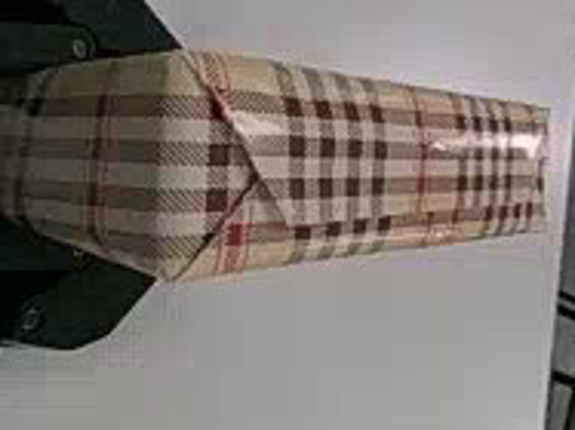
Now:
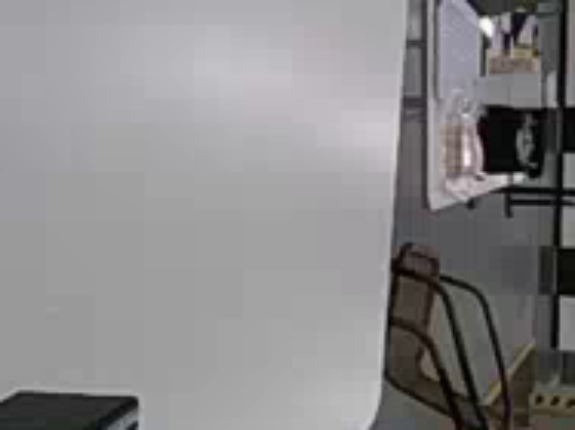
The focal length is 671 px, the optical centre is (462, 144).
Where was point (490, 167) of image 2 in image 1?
out of view
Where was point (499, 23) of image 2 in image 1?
out of view
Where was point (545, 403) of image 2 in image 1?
out of view
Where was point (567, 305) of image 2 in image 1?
out of view
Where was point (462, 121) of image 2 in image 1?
out of view
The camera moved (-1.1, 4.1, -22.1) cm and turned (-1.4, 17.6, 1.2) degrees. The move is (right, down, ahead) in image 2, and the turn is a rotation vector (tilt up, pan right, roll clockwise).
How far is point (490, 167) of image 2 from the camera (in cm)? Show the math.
In image 1: out of view, so can't triangulate
Estimated depth ~ 173.9 cm
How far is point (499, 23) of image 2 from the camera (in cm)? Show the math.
In image 1: out of view, so can't triangulate
Estimated depth ~ 193.4 cm
